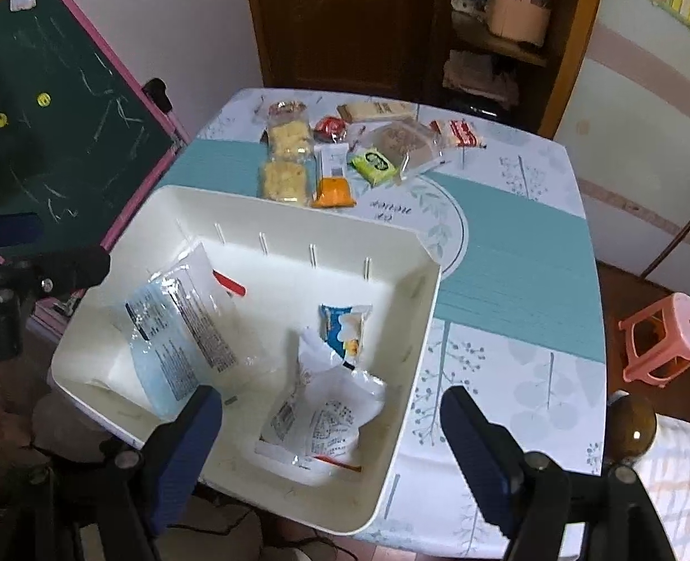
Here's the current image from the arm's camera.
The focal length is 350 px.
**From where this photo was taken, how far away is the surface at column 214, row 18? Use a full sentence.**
The depth of the surface at column 214, row 18 is 40.2 inches.

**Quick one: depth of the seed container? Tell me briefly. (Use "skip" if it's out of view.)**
skip

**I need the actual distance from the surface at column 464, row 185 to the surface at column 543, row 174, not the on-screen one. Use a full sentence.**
The vector from the surface at column 464, row 185 to the surface at column 543, row 174 has a length of 6.3 inches.

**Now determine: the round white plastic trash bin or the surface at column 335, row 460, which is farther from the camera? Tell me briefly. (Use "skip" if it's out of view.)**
skip

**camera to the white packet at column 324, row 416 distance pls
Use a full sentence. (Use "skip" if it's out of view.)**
Measured from the camera, the white packet at column 324, row 416 is 9.4 inches away.

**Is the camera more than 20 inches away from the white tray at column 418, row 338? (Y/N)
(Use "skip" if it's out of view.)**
N.

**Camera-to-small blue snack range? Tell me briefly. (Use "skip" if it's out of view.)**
The depth of the small blue snack is 12.1 inches.

